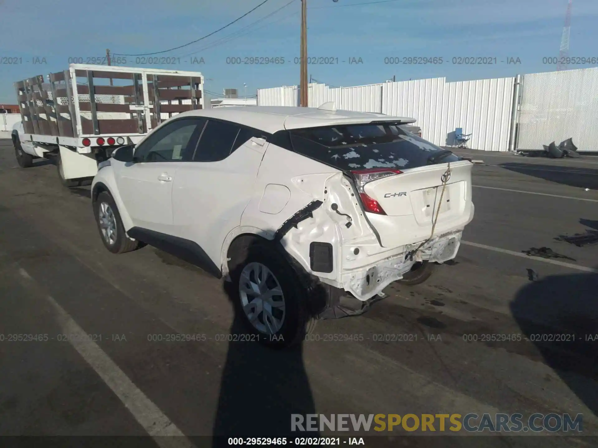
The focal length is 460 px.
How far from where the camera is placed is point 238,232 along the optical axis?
12.1ft

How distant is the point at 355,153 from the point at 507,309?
2.21 m

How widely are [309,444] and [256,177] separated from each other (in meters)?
1.95

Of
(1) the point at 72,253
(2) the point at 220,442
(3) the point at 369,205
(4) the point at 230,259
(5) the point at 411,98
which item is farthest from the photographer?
(5) the point at 411,98

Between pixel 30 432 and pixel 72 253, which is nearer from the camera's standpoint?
pixel 30 432

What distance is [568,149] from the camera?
66.6 feet

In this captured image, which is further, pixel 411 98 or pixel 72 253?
pixel 411 98

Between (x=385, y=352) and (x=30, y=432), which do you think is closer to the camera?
(x=30, y=432)

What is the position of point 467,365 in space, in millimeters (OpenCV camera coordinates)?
(1256, 1056, 3412)

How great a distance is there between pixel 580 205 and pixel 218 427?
881 cm

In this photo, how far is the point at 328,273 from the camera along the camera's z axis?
3.21 m

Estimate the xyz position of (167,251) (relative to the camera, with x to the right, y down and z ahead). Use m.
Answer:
(-1.38, 0.29, 4.78)

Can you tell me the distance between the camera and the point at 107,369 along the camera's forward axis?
340 centimetres

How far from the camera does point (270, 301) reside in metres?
3.56

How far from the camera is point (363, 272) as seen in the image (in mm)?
3297

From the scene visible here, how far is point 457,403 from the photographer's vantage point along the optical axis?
2979 millimetres

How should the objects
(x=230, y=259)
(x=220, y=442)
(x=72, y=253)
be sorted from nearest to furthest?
1. (x=220, y=442)
2. (x=230, y=259)
3. (x=72, y=253)

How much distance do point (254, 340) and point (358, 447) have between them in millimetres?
1374

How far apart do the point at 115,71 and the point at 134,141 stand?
4.88 feet

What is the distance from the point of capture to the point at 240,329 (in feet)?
13.0

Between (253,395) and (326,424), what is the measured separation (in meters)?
0.54

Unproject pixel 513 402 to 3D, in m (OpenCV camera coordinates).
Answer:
(1.41, 1.17, 2.99)

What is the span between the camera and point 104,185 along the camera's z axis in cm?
573
